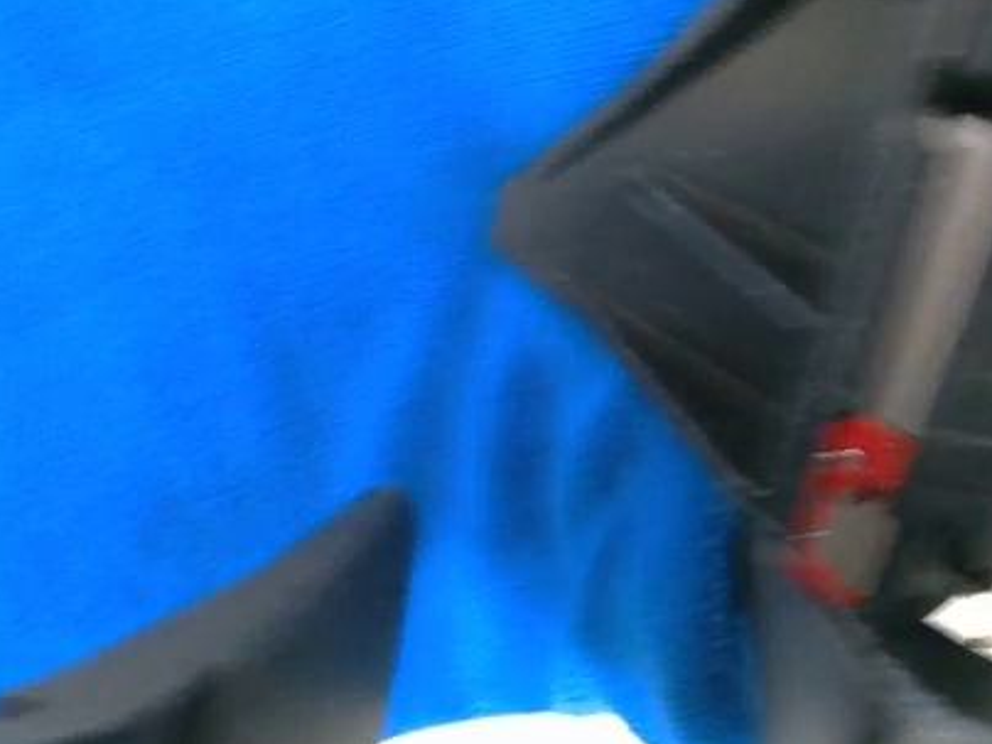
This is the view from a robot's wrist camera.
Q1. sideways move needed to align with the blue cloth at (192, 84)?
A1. 6.0cm left.

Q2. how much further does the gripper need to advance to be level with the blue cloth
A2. 5.2cm.

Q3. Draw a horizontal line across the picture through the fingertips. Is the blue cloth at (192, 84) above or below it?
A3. Above.

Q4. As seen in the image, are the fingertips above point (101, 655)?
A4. Yes.

